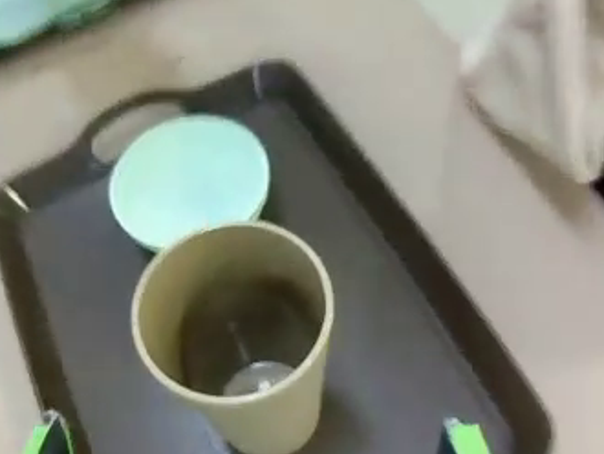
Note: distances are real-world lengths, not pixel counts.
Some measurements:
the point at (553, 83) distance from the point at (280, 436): 29.0 cm.
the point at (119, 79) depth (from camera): 59.6 cm.
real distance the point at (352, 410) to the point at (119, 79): 37.5 cm.
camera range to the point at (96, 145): 53.5 cm.
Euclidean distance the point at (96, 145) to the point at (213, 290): 25.1 cm.
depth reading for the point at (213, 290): 34.3 cm.
